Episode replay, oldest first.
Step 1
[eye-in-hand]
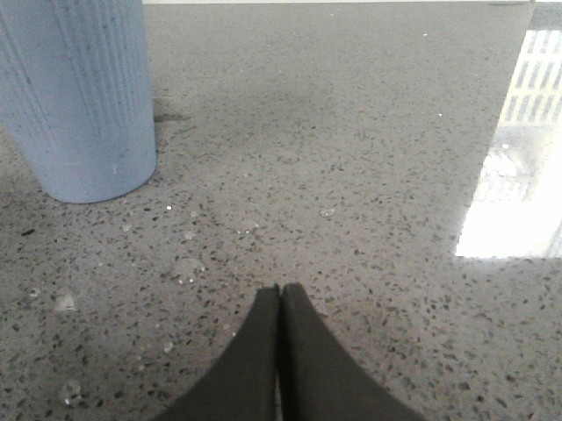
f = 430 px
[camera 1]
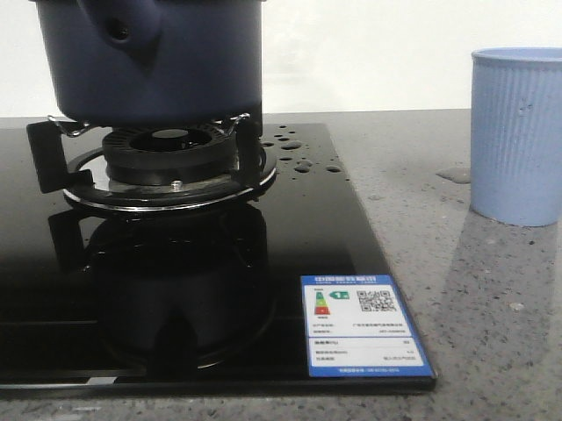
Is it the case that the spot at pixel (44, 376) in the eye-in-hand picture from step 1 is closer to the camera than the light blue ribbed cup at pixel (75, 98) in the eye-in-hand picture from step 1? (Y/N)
Y
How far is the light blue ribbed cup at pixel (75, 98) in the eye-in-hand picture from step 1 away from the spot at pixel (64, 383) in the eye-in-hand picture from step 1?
0.103m
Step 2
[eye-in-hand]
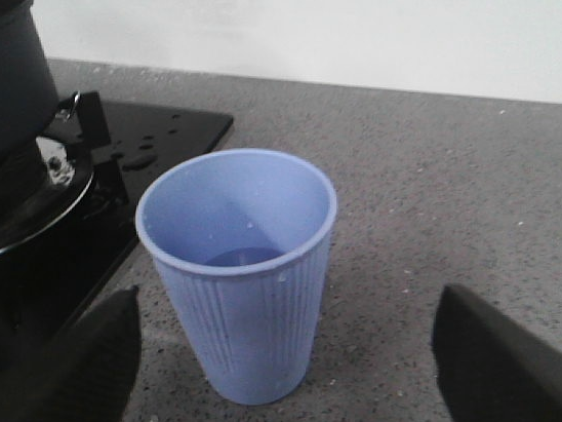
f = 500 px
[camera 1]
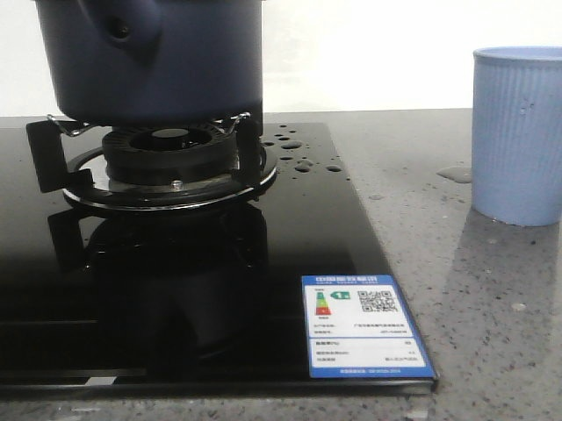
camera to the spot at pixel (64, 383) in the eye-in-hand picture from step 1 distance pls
0.134m
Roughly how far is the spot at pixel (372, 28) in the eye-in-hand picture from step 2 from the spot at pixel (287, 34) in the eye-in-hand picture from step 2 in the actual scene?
0.089m
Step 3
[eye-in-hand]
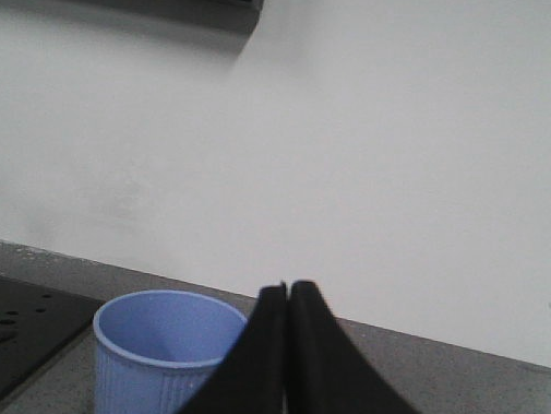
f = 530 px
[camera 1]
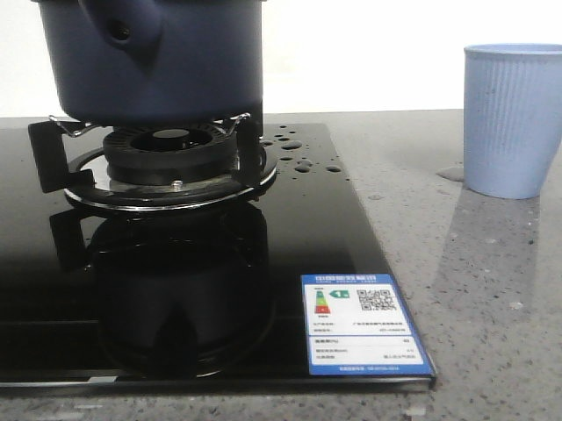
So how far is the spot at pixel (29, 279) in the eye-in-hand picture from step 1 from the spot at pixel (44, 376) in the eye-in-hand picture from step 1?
0.047m
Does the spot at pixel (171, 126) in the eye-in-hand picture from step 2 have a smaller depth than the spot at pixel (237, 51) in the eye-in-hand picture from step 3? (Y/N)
Y
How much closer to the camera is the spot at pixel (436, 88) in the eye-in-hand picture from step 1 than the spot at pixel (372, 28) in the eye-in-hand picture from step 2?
0.181m
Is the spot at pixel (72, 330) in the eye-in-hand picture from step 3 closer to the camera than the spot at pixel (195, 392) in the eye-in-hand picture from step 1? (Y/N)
N
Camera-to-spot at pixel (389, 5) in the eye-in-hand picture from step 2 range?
0.469m
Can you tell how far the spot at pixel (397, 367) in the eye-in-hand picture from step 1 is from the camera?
0.137m
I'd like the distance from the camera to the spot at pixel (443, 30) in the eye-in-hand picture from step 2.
0.467m
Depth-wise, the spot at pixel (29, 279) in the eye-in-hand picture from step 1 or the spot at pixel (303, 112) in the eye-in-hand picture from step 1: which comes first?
The spot at pixel (29, 279) in the eye-in-hand picture from step 1
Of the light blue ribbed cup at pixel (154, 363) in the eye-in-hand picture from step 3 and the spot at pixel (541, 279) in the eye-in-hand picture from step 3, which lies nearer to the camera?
The light blue ribbed cup at pixel (154, 363) in the eye-in-hand picture from step 3
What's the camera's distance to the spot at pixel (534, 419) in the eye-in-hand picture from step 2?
0.075m
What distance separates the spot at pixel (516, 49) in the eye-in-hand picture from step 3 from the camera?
0.518m
